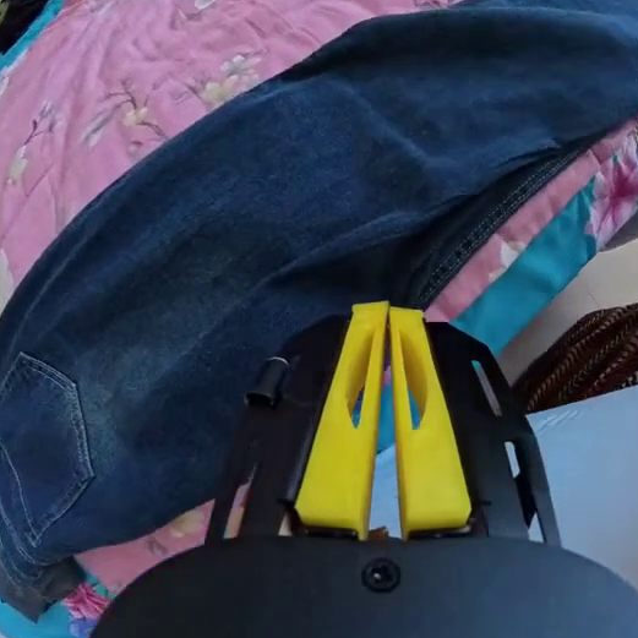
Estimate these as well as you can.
Input: Give an estimate of the distance between the spot at pixel (393, 241) and the spot at pixel (206, 170). Use centimeters. Digits only.
Output: 15.9
Input: Tell me: the spot at pixel (96, 387) or the spot at pixel (437, 499), which is nearer the camera?
Output: spot at pixel (437, 499)
Input: Estimate how far the spot at pixel (437, 499) lies from the spot at pixel (299, 451) in the physical scene. Use centimeters. Digits only.
Output: 3.2
